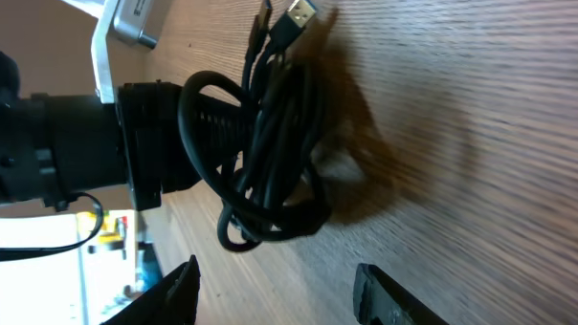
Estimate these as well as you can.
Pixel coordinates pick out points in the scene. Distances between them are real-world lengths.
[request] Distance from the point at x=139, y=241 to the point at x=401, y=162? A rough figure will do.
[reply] 233 centimeters.
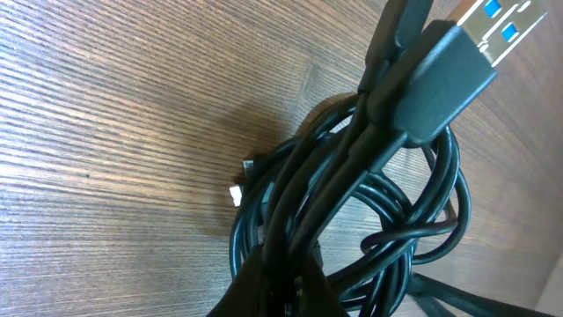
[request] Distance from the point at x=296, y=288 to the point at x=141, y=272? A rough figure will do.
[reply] 11 centimeters.
